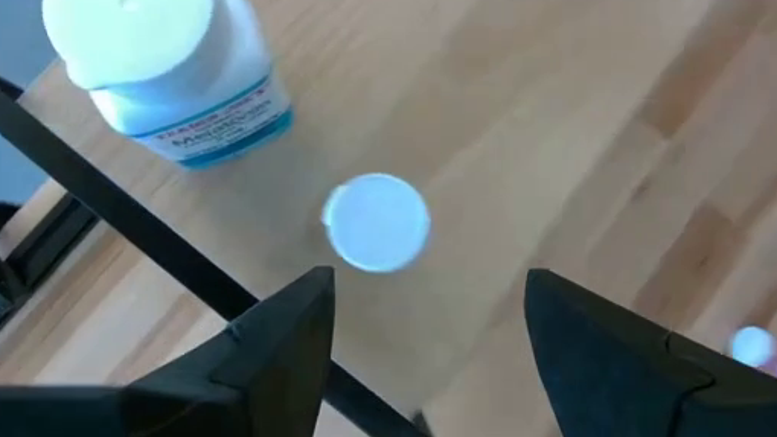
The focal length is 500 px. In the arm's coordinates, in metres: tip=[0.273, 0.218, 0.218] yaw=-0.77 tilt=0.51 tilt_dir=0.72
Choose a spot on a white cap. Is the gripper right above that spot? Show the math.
White cap: pixel (377, 212)
Where the gripper would land: (413, 291)
Gap right in the picture ≈ -0.015 m
Gap up in the picture ≈ 0.021 m
Picture right, in the arm's axes = (cos(yaw), sin(yaw)) = (cos(-0.77), sin(-0.77)) = (0.718, -0.696)
Picture up, in the arm's axes = (-sin(yaw), cos(yaw)) = (0.696, 0.718)
Move = gap right * picture right + gap up * picture up = -0.015 * (0.718, -0.696) + 0.021 * (0.696, 0.718) = (0.004, 0.026) m
New position = tip + move = (0.273, 0.218) + (0.004, 0.026) = (0.277, 0.244) m
Distance to move = sqrt(0.004^2 + 0.026^2) = 0.026 m
Lined up (within 0.02 m)? 0.026 >= 0.02, so no
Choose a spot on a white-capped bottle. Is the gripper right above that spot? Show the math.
White-capped bottle: pixel (150, 14)
Where the gripper would land: (413, 291)
Gap right in the picture ≈ -0.067 m
Gap up in the picture ≈ 0.063 m
Picture right, in the arm's axes = (cos(yaw), sin(yaw)) = (cos(-0.77), sin(-0.77)) = (0.718, -0.696)
Picture up, in the arm's axes = (-sin(yaw), cos(yaw)) = (0.696, 0.718)
Move = gap right * picture right + gap up * picture up = -0.067 * (0.718, -0.696) + 0.063 * (0.696, 0.718) = (-0.004, 0.092) m
New position = tip + move = (0.273, 0.218) + (-0.004, 0.092) = (0.269, 0.310) m
Distance to move = sqrt((-0.004)^2 + 0.092^2) = 0.092 m
Lined up (within 0.02 m)? 0.092 >= 0.02, so no
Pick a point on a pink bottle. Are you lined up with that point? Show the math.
Pink bottle: pixel (754, 349)
Where the gripper would land: (413, 291)
Gap right in the picture ≈ 0.240 m
Gap up in the picture ≈ -0.042 m
Picture right, in the arm's axes = (cos(yaw), sin(yaw)) = (cos(-0.77), sin(-0.77)) = (0.718, -0.696)
Picture up, in the arm's axes = (-sin(yaw), cos(yaw)) = (0.696, 0.718)
Move = gap right * picture right + gap up * picture up = 0.240 * (0.718, -0.696) + (-0.042) * (0.696, 0.718) = (0.143, -0.197) m
New position = tip + move = (0.273, 0.218) + (0.143, -0.197) = (0.416, 0.021) m
Distance to move = sqrt(0.143^2 + (-0.197)^2) = 0.243 m
Lined up (within 0.02 m)? 0.243 >= 0.02, so no
